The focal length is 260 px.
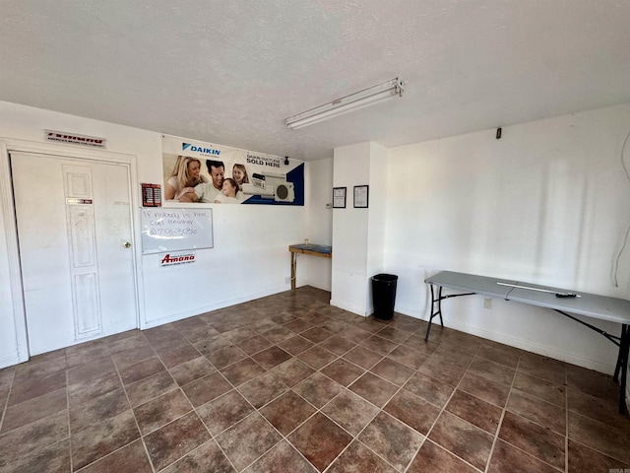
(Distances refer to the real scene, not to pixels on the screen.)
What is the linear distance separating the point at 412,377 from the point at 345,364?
65cm

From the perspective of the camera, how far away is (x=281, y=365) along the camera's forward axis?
258 centimetres

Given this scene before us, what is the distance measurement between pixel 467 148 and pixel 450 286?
174 centimetres

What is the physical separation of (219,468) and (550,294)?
313cm

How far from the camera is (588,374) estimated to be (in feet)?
8.07

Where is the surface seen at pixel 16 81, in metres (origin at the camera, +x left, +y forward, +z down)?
(2.34, 2.01, -1.21)

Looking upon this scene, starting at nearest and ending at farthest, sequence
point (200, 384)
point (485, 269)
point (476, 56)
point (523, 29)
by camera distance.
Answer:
point (523, 29) < point (476, 56) < point (200, 384) < point (485, 269)

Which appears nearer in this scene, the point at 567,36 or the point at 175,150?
the point at 567,36

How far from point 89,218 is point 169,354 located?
180 cm

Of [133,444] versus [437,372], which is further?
[437,372]

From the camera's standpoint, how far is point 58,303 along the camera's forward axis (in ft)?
9.26

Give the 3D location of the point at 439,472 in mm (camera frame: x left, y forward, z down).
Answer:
(-741, 1531, 1403)

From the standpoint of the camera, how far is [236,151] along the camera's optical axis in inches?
160

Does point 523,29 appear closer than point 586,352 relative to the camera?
Yes

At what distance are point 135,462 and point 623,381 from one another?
3.63 metres

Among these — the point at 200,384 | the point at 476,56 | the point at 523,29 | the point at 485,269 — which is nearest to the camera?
the point at 523,29

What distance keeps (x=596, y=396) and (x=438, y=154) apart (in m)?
2.85

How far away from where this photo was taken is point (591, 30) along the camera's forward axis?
4.61 feet

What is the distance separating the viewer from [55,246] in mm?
2773

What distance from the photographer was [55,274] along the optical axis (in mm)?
2793

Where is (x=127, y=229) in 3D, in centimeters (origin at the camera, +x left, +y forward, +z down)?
(232, 318, -9)

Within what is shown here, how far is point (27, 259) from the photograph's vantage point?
8.62 ft

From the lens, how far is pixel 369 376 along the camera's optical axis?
2416 mm
